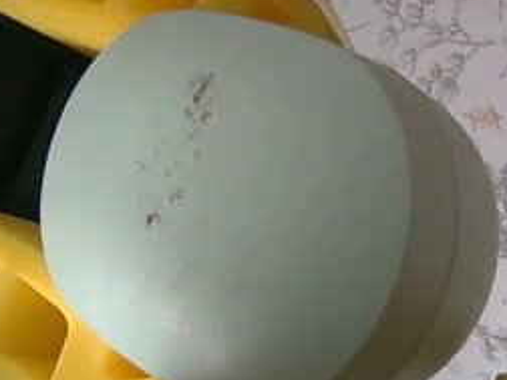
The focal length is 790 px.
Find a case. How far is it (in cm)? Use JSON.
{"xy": [254, 216], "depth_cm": 7.5}
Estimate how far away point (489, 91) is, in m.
0.43
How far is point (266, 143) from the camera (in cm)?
7.7
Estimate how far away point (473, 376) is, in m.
0.42
